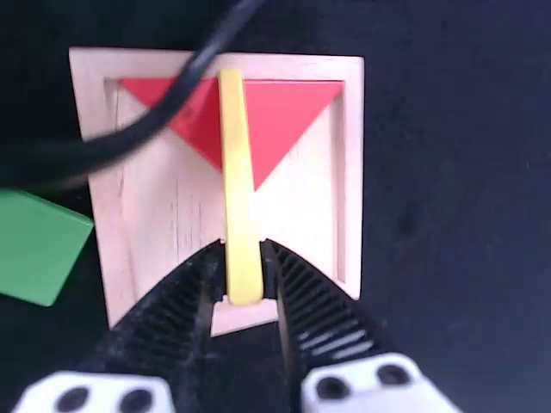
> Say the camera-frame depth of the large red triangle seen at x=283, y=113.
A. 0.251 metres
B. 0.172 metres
B
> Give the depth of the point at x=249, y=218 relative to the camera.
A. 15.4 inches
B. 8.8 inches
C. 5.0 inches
C
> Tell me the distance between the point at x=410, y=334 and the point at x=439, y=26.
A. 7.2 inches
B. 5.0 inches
A
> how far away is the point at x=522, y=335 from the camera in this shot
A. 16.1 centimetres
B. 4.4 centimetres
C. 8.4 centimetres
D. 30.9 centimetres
D
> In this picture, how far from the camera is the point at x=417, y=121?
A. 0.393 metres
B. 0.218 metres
B
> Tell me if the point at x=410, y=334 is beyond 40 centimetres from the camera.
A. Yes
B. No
B
